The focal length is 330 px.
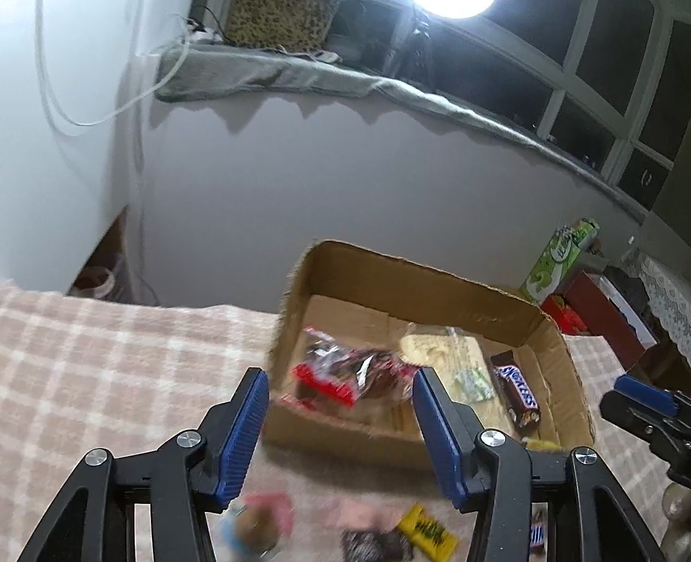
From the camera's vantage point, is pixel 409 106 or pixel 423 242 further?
pixel 423 242

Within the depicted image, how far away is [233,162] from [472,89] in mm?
1206

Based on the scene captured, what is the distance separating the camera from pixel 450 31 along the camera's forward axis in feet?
3.45

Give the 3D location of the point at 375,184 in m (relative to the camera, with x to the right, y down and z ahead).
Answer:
(0.064, -0.202, 0.672)

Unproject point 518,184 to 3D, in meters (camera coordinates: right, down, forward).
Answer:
(0.428, -0.240, 0.716)

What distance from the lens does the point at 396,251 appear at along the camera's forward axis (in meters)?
0.79

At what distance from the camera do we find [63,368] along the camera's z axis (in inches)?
7.08

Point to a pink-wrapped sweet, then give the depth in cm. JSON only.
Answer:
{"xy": [255, 523], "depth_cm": 14.8}

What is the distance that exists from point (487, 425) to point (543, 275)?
0.84 m

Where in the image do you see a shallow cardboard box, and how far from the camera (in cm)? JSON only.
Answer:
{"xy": [400, 265], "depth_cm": 30.0}

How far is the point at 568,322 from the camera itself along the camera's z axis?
29.83 inches

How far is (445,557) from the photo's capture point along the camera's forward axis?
15.2cm

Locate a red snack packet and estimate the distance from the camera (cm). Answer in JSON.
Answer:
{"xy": [342, 370], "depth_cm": 19.9}

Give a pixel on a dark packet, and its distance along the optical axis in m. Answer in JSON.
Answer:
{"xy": [372, 549], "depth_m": 0.149}

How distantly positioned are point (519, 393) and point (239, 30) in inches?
50.22

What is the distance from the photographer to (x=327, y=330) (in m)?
0.29

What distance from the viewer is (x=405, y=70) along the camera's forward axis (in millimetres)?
654

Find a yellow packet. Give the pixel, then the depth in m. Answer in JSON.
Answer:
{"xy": [425, 535], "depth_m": 0.162}

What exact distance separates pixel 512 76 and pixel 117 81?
156.3 cm

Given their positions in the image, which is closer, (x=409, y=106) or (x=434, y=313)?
(x=434, y=313)

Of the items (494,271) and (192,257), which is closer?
(192,257)

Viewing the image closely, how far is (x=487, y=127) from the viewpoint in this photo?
0.61 m
